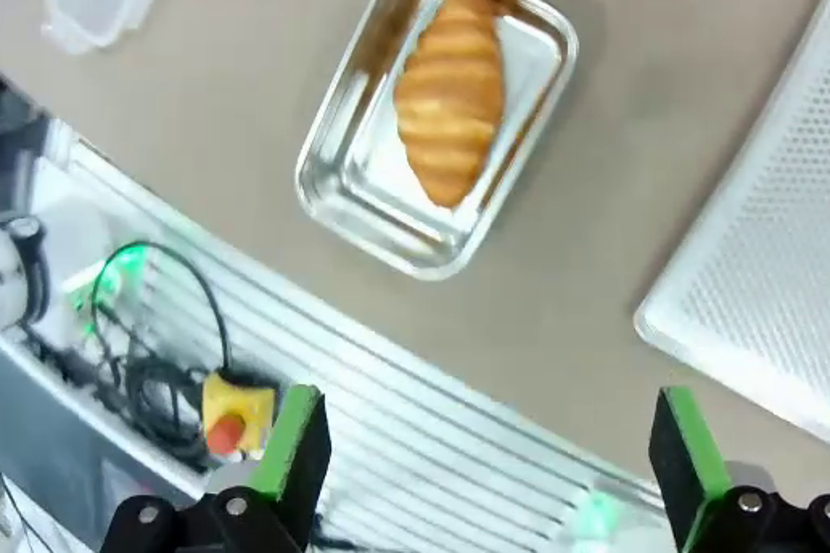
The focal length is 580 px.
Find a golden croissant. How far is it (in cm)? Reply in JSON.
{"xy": [449, 94], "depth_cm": 34.6}
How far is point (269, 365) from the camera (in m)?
0.634
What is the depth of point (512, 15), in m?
0.365
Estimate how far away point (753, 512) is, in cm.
9.1
